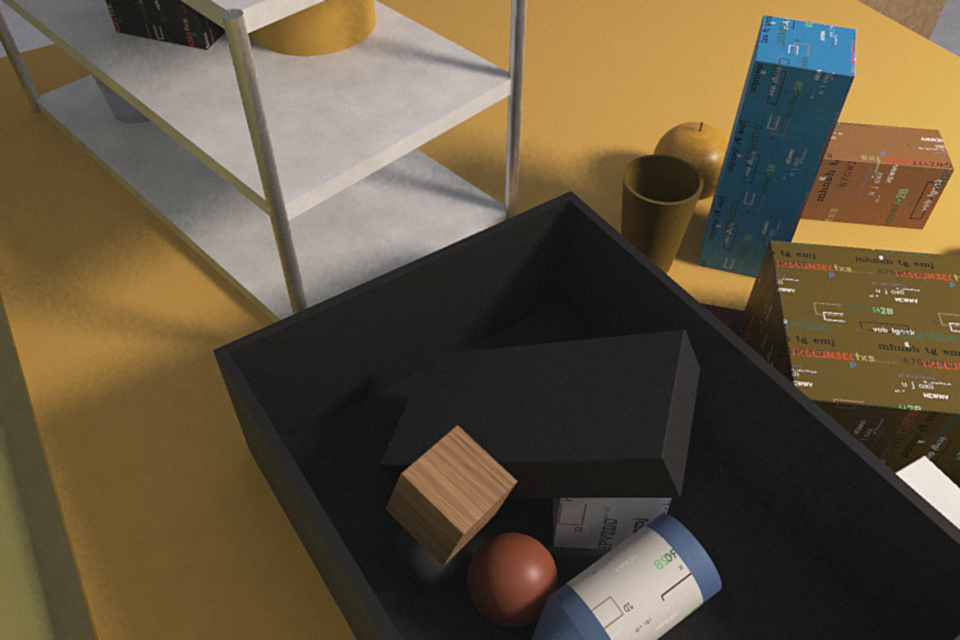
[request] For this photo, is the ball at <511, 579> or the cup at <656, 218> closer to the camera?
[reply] the ball
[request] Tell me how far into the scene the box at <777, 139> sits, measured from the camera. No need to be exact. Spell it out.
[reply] sixty-six centimetres
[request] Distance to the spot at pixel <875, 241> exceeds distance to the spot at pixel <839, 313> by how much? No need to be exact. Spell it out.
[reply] nineteen centimetres
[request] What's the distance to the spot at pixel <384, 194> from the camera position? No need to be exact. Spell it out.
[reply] eighty-three centimetres
